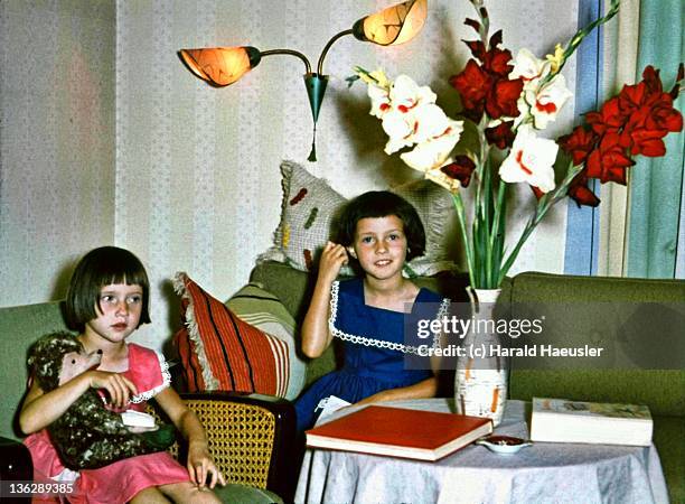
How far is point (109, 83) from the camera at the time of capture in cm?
328

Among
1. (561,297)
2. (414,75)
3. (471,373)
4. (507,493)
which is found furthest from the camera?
(414,75)

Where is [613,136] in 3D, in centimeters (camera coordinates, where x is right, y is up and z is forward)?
(50, 22, 174)

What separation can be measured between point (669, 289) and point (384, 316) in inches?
30.3

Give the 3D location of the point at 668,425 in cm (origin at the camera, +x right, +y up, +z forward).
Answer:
(84, -44, 240)

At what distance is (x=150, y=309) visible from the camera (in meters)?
3.33

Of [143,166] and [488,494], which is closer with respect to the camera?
[488,494]

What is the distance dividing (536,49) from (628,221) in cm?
62

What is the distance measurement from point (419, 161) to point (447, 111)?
4.15 feet

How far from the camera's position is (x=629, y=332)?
98.6 inches

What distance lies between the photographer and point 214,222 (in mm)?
3328

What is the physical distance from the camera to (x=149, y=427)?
197cm

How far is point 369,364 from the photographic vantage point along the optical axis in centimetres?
253

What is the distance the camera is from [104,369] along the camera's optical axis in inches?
80.4

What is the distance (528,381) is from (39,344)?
4.36 ft

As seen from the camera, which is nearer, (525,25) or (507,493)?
(507,493)

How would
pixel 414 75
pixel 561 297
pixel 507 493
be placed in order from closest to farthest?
pixel 507 493
pixel 561 297
pixel 414 75

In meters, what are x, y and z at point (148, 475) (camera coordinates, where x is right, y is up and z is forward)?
(-0.39, -0.45, 1.89)

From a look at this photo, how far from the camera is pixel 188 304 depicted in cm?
246

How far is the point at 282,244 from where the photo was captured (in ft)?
9.95

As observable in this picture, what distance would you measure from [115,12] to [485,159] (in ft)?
6.40

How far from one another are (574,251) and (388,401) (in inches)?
42.7

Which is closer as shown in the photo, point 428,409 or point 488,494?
point 488,494
